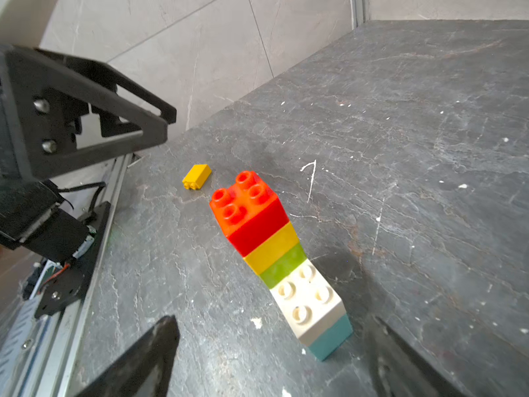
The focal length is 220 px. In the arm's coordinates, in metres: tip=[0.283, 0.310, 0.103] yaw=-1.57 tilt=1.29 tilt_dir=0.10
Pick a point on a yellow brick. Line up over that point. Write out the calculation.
Yellow brick: at (266, 254)
Going straight down, the gripper lands at: (316, 373)
Offset right in the picture: about -0.006 m
Offset up in the picture: about 0.037 m
Picture right, in the arm's axes = (cos(yaw), sin(yaw)) = (cos(-1.57), sin(-1.57)) = (0.001, -1.000)
Picture up, in the arm's axes = (-sin(yaw), cos(yaw)) = (1.000, 0.001)
Move = offset right * picture right + offset up * picture up = -0.006 * (0.001, -1.000) + 0.037 * (1.000, 0.001) = (0.037, 0.006) m
New position = tip + move = (0.283, 0.310) + (0.037, 0.006) = (0.320, 0.316) m
Distance to move = sqrt(0.037^2 + 0.006^2) = 0.037 m
Lined up already (within 0.02 m)? 0.037 >= 0.02, so no
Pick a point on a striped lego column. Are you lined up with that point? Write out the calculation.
Striped lego column: at (250, 215)
Going straight down, the gripper lands at: (316, 373)
Offset right in the picture: about -0.005 m
Offset up in the picture: about 0.041 m
Picture right, in the arm's axes = (cos(yaw), sin(yaw)) = (cos(-1.57), sin(-1.57)) = (0.001, -1.000)
Picture up, in the arm's axes = (-sin(yaw), cos(yaw)) = (1.000, 0.001)
Move = offset right * picture right + offset up * picture up = -0.005 * (0.001, -1.000) + 0.041 * (1.000, 0.001) = (0.041, 0.005) m
New position = tip + move = (0.283, 0.310) + (0.041, 0.005) = (0.324, 0.315) m
Distance to move = sqrt(0.041^2 + 0.005^2) = 0.041 m
Lined up (within 0.02 m)? 0.041 >= 0.02, so no
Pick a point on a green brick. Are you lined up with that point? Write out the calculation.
Green brick: at (295, 257)
Going straight down, the gripper lands at: (316, 373)
Offset right in the picture: about 0.006 m (as if seen from straight overhead; perspective puts the point's pixel left of the landing spot)
Offset up in the picture: about 0.044 m
Picture right, in the arm's axes = (cos(yaw), sin(yaw)) = (cos(-1.57), sin(-1.57)) = (0.001, -1.000)
Picture up, in the arm's axes = (-sin(yaw), cos(yaw)) = (1.000, 0.001)
Move = offset right * picture right + offset up * picture up = 0.006 * (0.001, -1.000) + 0.044 * (1.000, 0.001) = (0.044, -0.006) m
New position = tip + move = (0.283, 0.310) + (0.044, -0.006) = (0.327, 0.304) m
Distance to move = sqrt(0.044^2 + (-0.006)^2) = 0.044 m
Lined up (within 0.02 m)? 0.044 >= 0.02, so no
